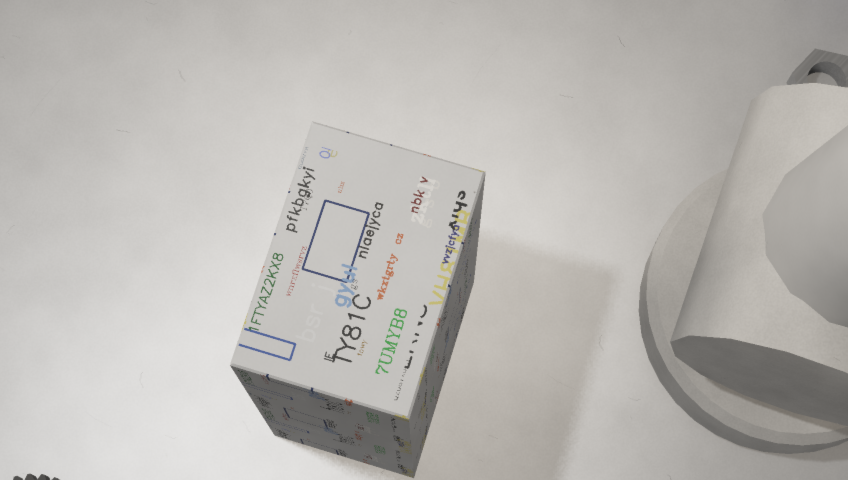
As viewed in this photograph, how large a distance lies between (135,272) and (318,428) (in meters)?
0.133

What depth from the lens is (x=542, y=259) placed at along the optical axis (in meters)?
0.739

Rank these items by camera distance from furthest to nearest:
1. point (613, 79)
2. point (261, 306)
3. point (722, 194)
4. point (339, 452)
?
1. point (613, 79)
2. point (339, 452)
3. point (722, 194)
4. point (261, 306)

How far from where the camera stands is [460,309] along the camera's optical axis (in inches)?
26.98

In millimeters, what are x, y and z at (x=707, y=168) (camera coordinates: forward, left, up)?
(748, -122, 31)

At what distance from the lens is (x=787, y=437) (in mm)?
686

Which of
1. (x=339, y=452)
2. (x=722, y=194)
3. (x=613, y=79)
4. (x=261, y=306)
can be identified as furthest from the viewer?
(x=613, y=79)

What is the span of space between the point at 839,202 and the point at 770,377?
0.117 meters

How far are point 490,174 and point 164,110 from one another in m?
0.144

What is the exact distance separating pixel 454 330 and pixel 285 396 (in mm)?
114

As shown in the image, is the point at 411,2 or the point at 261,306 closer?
the point at 261,306

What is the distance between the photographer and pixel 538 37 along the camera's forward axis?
76.3 cm

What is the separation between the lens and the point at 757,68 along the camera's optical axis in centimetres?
75.9

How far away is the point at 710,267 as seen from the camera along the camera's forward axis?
0.621 m

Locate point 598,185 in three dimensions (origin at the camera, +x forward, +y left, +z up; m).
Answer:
(0.747, -0.075, 0.023)

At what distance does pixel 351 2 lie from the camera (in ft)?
2.519

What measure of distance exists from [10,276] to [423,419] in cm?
20.3

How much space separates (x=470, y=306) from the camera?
2.407 ft

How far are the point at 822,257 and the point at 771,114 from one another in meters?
0.090

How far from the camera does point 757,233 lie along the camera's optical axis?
23.96 inches

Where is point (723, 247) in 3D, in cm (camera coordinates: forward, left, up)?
(61.9, -10.7, -0.3)
